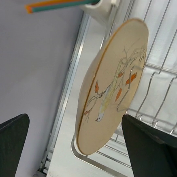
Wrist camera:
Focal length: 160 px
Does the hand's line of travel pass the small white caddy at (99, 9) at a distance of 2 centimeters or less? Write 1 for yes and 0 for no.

0

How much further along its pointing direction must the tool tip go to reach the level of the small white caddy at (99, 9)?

around 14.2 centimeters

